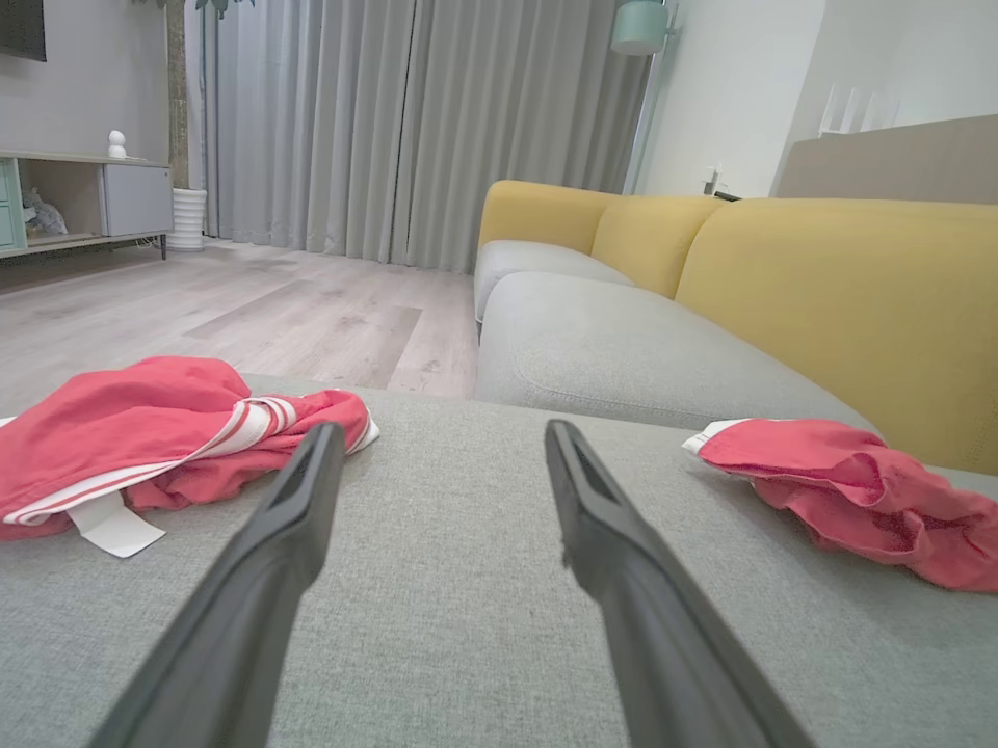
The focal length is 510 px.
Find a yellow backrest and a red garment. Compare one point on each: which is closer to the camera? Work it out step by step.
Yellow backrest: at (927, 302), depth ~ 74.6 cm
Red garment: at (877, 507), depth ~ 26.3 cm
Compare the depths: 26.3 < 74.6
Closer to the camera: red garment
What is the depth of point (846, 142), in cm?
142.5
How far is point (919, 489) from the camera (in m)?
0.264
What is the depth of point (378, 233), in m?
3.796
